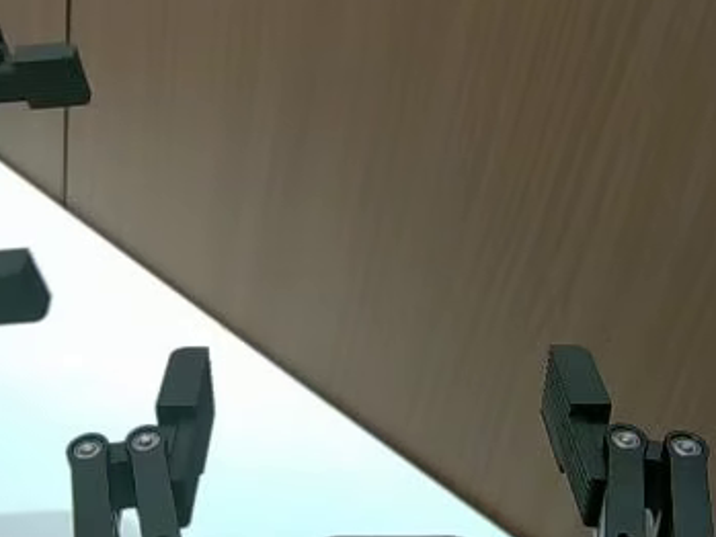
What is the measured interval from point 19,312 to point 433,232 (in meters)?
0.255

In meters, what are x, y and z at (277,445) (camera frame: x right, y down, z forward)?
(-0.050, 0.109, 0.510)

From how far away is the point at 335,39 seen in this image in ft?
1.481

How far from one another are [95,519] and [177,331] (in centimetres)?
45.7

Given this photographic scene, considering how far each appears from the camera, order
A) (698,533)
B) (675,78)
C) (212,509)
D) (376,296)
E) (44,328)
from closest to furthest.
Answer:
(698,533) < (675,78) < (212,509) < (376,296) < (44,328)

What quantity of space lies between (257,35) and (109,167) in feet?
0.698

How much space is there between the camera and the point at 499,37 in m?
0.387

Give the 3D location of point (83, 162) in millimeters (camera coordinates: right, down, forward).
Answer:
(-230, -88, 661)

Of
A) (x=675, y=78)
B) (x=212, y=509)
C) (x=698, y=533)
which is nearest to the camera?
(x=698, y=533)

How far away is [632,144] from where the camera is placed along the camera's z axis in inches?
14.35

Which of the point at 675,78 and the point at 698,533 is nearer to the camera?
the point at 698,533

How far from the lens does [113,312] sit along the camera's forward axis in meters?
0.589

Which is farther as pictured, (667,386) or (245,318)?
(245,318)

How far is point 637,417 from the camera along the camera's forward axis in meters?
0.410

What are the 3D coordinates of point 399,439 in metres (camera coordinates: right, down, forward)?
(0.025, 0.107, 0.523)

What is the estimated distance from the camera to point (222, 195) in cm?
55.9

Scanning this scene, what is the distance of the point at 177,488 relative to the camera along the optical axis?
14.8cm

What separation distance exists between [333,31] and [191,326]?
9.86 inches

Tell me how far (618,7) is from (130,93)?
0.375 m

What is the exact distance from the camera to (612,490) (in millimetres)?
145

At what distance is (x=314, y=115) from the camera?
1.577 ft

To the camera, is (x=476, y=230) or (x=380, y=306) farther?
(x=380, y=306)

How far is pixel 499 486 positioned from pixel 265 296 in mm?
198
